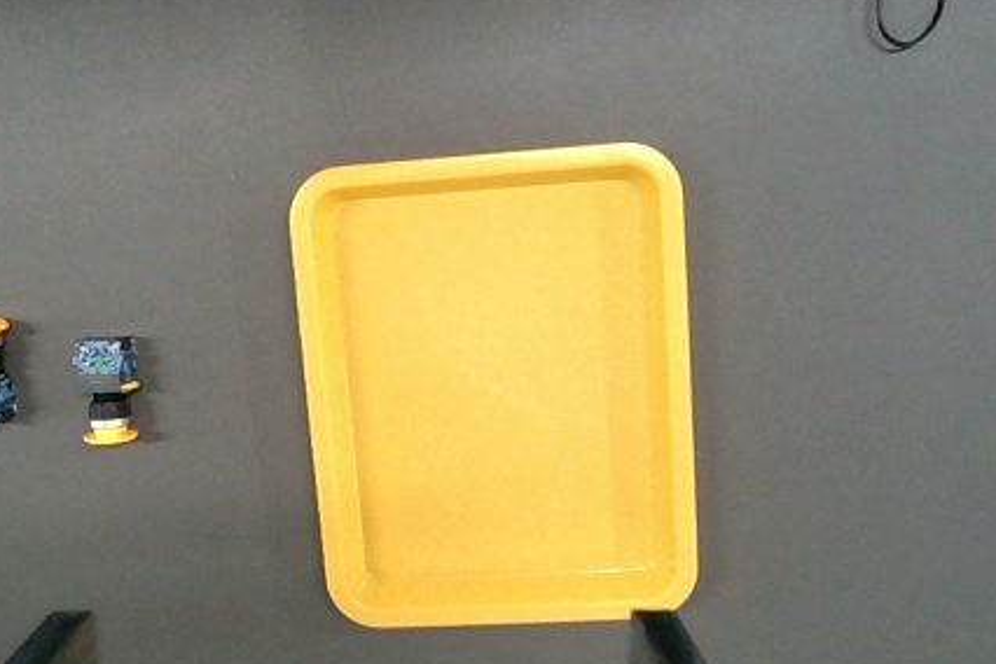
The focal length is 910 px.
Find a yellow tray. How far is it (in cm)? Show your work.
Position in the image: (496, 337)
Edge pixels: (481, 154), (517, 621)
Apparent size = √((517 − 481)² + (621 − 154)²) = 468 px
Real size ≈ 33.4 cm
Distance = focal length × real size / apparent size = 910 × 33.4 / 468 = 64.9 cm
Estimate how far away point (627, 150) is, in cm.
59.8
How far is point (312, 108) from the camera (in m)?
0.643
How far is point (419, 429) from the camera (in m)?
0.666
